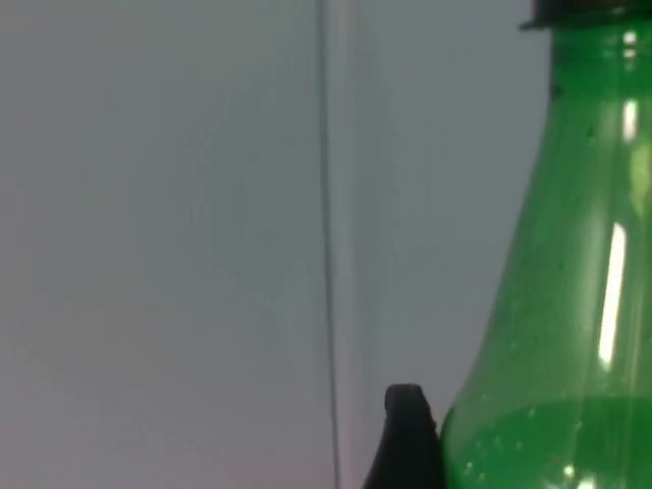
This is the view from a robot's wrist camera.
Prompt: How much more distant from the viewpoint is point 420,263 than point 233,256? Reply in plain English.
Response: Roughly 68 mm.

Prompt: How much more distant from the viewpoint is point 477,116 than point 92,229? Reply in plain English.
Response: Roughly 74 mm.

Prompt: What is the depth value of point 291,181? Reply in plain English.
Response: Somewhere near 399 mm.

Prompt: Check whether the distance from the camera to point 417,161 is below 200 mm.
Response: no

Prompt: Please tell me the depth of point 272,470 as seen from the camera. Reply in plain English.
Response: Around 442 mm.

